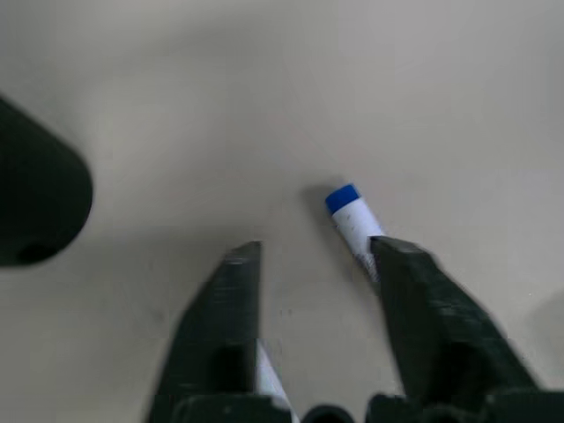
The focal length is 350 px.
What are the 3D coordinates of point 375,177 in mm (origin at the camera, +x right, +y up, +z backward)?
(40, 15, -148)

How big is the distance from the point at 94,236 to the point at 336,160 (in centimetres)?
10.9

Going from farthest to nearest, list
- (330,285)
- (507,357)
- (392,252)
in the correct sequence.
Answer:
(330,285), (392,252), (507,357)

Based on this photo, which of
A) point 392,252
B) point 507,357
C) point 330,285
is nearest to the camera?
point 507,357

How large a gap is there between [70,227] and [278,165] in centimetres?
9.1

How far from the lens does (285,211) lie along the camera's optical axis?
147mm

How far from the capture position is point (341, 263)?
140 mm

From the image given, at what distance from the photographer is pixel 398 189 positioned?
14.7cm

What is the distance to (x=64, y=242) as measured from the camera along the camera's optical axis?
14.6 cm

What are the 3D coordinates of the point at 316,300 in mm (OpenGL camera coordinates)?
(13, -34, -135)

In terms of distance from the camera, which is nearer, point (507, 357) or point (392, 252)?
point (507, 357)

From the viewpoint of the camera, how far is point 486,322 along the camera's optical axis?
6.5cm

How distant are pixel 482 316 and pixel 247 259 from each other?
51mm

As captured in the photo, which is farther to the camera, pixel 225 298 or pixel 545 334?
pixel 545 334

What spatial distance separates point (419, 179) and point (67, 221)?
0.484ft

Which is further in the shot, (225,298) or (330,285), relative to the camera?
(330,285)

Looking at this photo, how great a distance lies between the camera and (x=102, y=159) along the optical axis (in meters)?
0.153

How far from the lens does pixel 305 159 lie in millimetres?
152

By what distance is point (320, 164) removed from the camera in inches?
5.96

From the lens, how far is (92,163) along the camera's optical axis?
0.501ft

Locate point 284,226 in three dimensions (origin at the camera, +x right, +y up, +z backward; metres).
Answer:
(0.001, -0.006, -0.145)

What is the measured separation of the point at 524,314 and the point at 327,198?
92 millimetres
